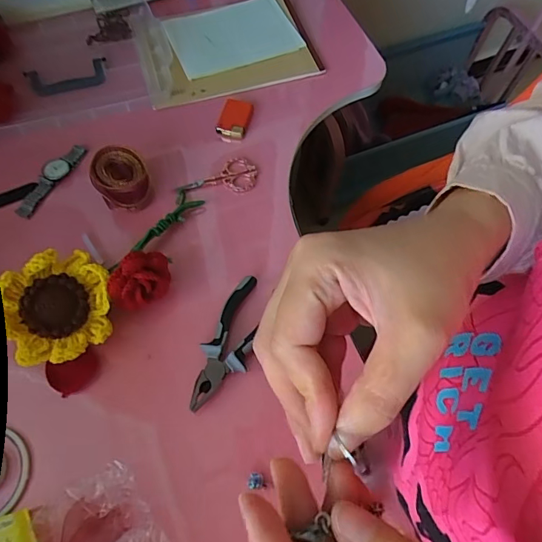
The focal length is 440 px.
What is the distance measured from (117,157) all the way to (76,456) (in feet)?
1.09

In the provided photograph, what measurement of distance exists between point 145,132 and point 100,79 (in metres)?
0.29

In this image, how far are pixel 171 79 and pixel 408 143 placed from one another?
80.0cm

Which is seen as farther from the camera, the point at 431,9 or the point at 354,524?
the point at 431,9

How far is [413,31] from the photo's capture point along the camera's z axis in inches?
56.40

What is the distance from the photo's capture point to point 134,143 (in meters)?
0.96

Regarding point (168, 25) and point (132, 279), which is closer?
point (132, 279)

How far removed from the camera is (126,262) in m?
0.44

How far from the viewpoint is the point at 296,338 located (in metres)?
0.18

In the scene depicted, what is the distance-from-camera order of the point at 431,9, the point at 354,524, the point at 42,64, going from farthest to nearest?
the point at 431,9, the point at 42,64, the point at 354,524

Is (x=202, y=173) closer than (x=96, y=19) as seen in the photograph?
No

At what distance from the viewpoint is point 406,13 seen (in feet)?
4.42

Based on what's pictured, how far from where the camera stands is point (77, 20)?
27.31 inches

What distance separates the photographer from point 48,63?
2.109 feet

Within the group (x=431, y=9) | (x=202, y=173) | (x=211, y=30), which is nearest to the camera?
(x=211, y=30)

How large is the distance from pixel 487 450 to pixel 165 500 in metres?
0.32

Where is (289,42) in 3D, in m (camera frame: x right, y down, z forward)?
(0.031, -0.381, 0.729)

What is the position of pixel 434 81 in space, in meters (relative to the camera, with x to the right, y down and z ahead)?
(0.563, -0.650, 1.499)

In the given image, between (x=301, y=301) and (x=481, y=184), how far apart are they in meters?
0.13

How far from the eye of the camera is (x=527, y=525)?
7.43 inches

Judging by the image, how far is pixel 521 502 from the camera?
19.3cm

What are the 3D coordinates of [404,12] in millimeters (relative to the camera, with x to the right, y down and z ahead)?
(411, -794, 1342)

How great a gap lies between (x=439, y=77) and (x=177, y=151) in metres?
1.01
